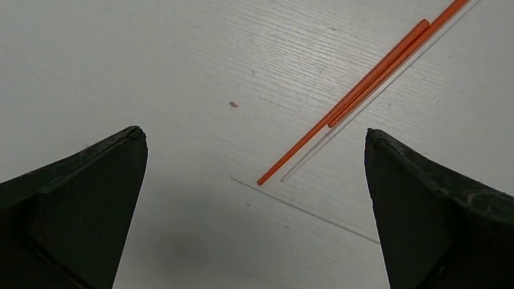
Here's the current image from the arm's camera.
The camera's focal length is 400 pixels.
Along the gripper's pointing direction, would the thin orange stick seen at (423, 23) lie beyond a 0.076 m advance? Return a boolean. true
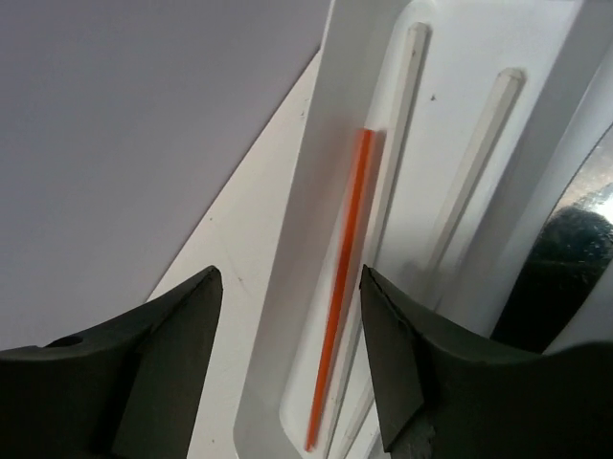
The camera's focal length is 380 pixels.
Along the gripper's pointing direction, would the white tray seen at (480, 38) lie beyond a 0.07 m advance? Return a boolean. false
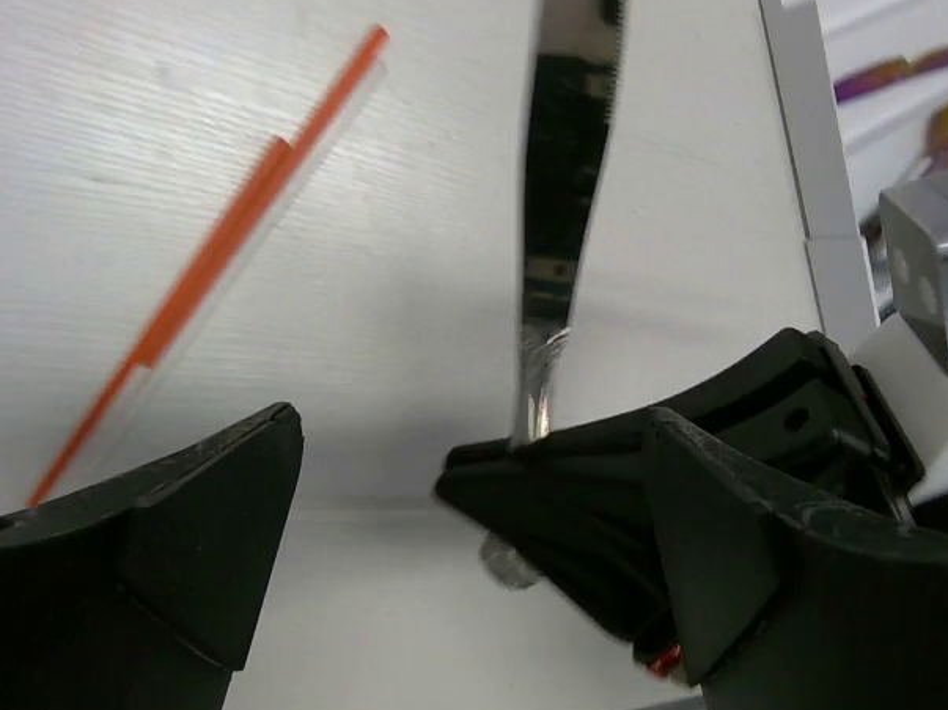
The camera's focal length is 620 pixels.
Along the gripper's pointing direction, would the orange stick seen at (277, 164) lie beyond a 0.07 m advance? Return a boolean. true
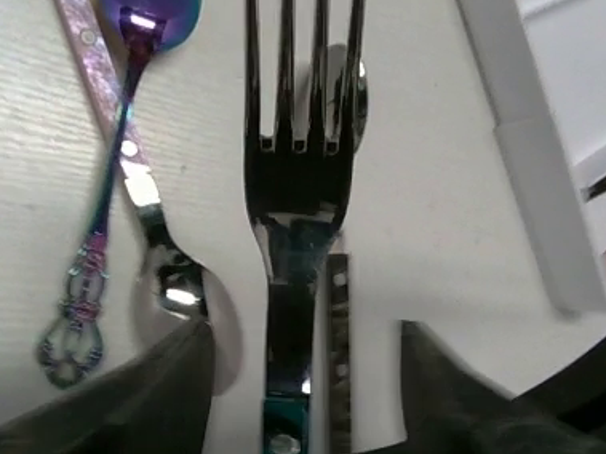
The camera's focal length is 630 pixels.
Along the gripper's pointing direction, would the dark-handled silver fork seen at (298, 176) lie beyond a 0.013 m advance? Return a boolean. true
